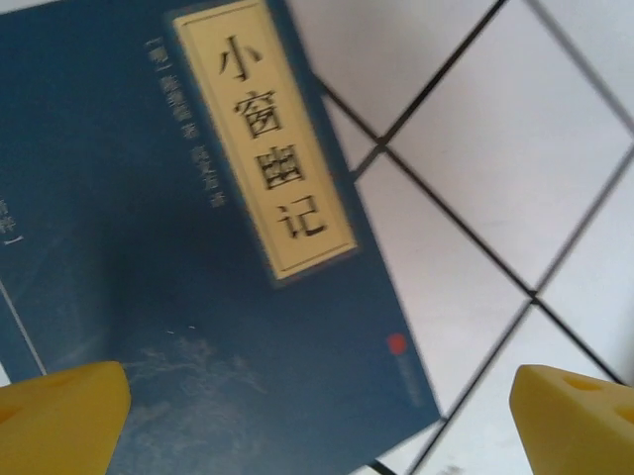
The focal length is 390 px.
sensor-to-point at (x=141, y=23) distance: 0.12 m
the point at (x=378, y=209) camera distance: 0.16 m
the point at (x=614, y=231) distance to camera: 0.19 m
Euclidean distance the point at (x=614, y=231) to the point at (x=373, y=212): 0.13 m
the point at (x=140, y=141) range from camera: 0.12 m
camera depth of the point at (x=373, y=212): 0.16 m
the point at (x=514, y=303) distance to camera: 0.17 m
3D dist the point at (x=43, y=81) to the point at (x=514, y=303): 0.20 m
